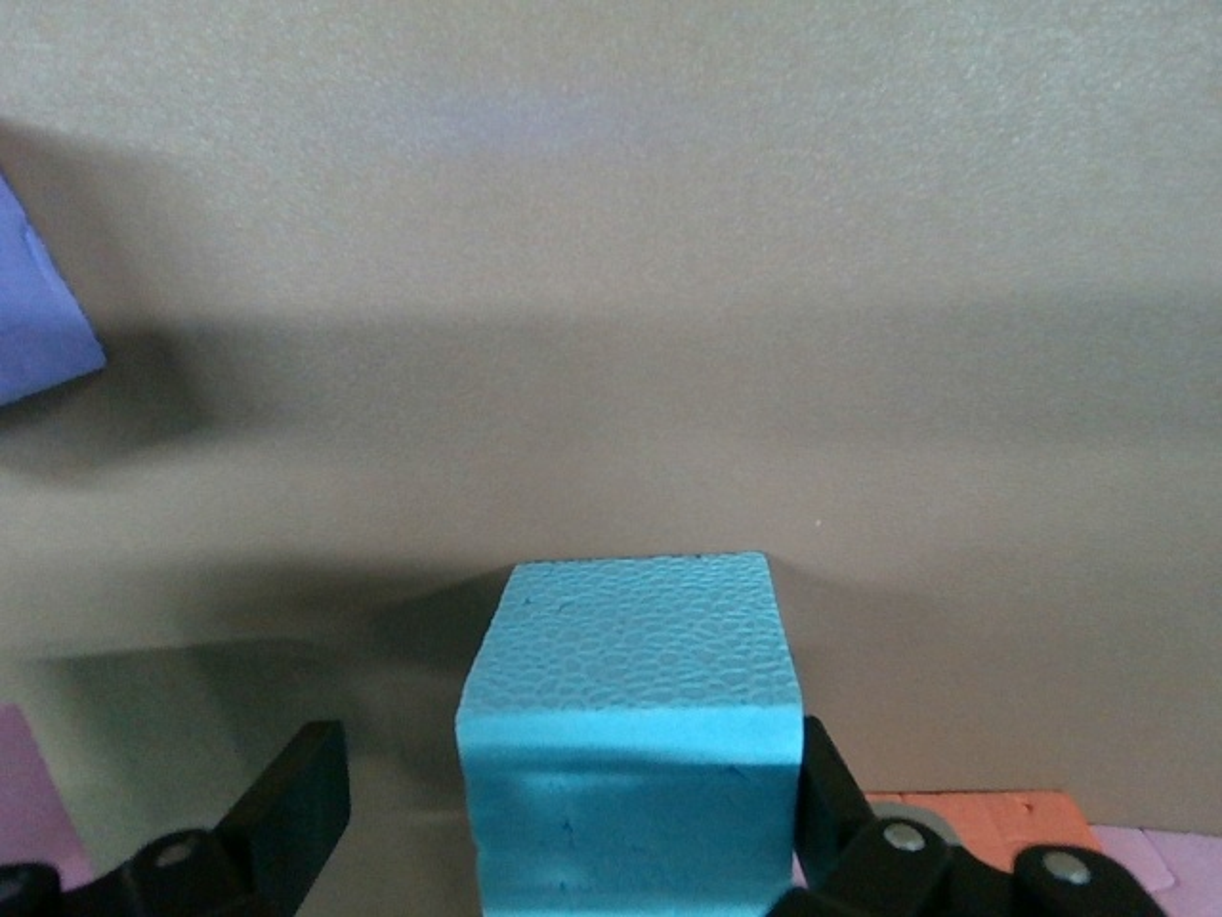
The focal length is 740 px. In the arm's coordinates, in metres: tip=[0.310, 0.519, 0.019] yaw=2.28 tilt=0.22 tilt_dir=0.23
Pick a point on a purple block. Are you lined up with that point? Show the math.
Purple block: at (35, 826)
Going straight down, the gripper lands at: (566, 730)
Gap right in the picture ≈ -0.165 m
Gap up in the picture ≈ -0.062 m
Picture right, in the arm's axes = (cos(yaw), sin(yaw)) = (cos(2.28), sin(2.28)) = (-0.651, 0.759)
Picture up, in the arm's axes = (-sin(yaw), cos(yaw)) = (-0.759, -0.651)
Move = gap right × picture right + gap up × picture up = -0.165 × (-0.651, 0.759) + (-0.062) × (-0.759, -0.651) = (0.154, -0.085) m
Target = tip + move = (0.310, 0.519) + (0.154, -0.085) = (0.464, 0.434) m
Length of the move = √(0.154² + (-0.085)²) = 0.176 m
Lined up (within 0.02 m)? 0.176 ≥ 0.02, so no
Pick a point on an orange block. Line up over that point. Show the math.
Orange block: at (995, 822)
Going straight down, the gripper lands at: (566, 730)
Gap right in the picture ≈ 0.103 m
Gap up in the picture ≈ -0.034 m
Picture right, in the arm's axes = (cos(yaw), sin(yaw)) = (cos(2.28), sin(2.28)) = (-0.651, 0.759)
Picture up, in the arm's axes = (-sin(yaw), cos(yaw)) = (-0.759, -0.651)
Move = gap right × picture right + gap up × picture up = 0.103 × (-0.651, 0.759) + (-0.034) × (-0.759, -0.651) = (-0.041, 0.100) m
Target = tip + move = (0.310, 0.519) + (-0.041, 0.100) = (0.269, 0.619) m
Length of the move = √((-0.041)² + 0.100²) = 0.108 m
Lined up to begin with (within 0.02 m)? 0.108 ≥ 0.02, so no
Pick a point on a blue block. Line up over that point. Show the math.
Blue block: at (631, 711)
Going straight down, the gripper lands at: (566, 730)
Gap right in the picture ≈ 0.016 m
Gap up in the picture ≈ 0.031 m
Picture right, in the arm's axes = (cos(yaw), sin(yaw)) = (cos(2.28), sin(2.28)) = (-0.651, 0.759)
Picture up, in the arm's axes = (-sin(yaw), cos(yaw)) = (-0.759, -0.651)
Move = gap right × picture right + gap up × picture up = 0.016 × (-0.651, 0.759) + 0.031 × (-0.759, -0.651) = (-0.034, -0.008) m
Target = tip + move = (0.310, 0.519) + (-0.034, -0.008) = (0.276, 0.511) m
Length of the move = √((-0.034)² + (-0.008)²) = 0.035 m
Lined up to begin with (within 0.02 m)? 0.035 ≥ 0.02, so no
